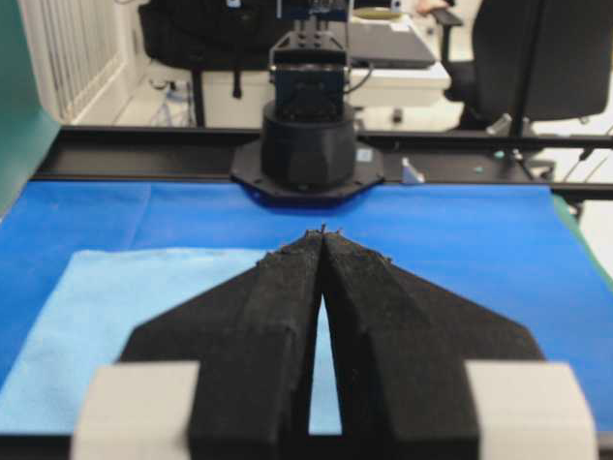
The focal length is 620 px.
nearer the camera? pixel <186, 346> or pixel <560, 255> pixel <186, 346>
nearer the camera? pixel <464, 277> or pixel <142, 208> pixel <464, 277>
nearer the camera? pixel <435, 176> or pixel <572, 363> pixel <572, 363>
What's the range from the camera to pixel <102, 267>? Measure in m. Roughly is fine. 0.64
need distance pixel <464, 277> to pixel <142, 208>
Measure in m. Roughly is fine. 0.38
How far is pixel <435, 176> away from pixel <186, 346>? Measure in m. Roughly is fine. 0.78
